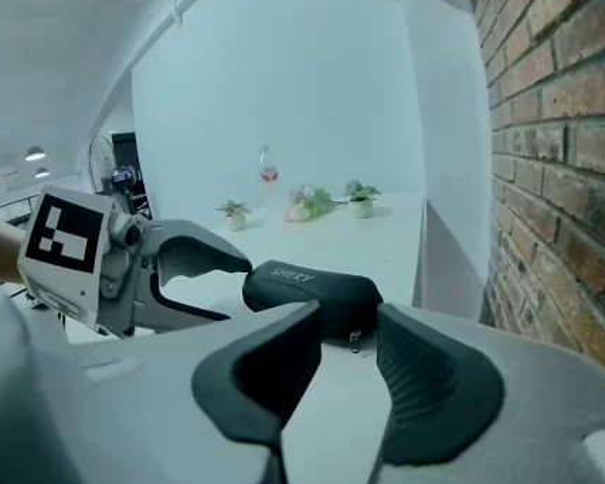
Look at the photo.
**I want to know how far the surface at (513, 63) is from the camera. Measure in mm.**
169 millimetres.

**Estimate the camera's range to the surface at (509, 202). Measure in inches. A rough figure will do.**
13 inches.

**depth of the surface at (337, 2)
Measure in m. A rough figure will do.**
0.51 metres.

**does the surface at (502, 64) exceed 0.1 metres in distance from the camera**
Yes.

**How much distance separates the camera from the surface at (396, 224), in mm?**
415 millimetres.

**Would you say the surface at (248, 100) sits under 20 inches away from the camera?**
No.

